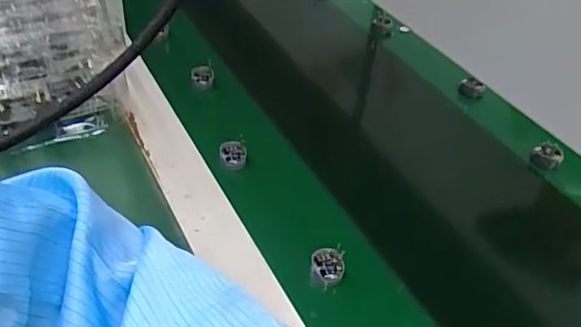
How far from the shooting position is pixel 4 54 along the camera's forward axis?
0.523 meters

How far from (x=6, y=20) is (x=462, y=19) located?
0.477 meters

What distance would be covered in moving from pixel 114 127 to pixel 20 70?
0.101 m

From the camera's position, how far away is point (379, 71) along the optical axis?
788 mm

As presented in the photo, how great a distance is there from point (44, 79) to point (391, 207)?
72.3 cm

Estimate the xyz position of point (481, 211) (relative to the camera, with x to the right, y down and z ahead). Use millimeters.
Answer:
(345, 88, 974)

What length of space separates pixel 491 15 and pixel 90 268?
0.280 m

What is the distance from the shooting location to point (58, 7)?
0.599 meters

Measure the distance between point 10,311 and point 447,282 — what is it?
38.06 inches

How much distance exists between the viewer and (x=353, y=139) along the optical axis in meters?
0.977

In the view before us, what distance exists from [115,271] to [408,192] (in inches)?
29.97

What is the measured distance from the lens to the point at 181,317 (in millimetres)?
309

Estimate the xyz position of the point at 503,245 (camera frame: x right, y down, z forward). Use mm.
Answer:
(398, 153, 1006)

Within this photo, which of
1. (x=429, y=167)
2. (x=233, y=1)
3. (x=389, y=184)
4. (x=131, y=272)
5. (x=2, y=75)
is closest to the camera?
(x=131, y=272)

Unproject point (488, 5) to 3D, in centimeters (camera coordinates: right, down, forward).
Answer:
(11.6, -9.3, 31.5)

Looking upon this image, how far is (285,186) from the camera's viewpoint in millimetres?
557

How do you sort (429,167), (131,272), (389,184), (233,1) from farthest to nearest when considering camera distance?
(233,1) → (389,184) → (429,167) → (131,272)

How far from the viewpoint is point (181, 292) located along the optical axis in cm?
32.5

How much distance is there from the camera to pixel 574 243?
939mm

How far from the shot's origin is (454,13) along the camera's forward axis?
320mm

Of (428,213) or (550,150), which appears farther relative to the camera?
(428,213)

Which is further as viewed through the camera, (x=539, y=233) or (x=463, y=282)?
(x=463, y=282)

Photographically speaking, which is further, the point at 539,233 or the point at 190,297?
the point at 539,233
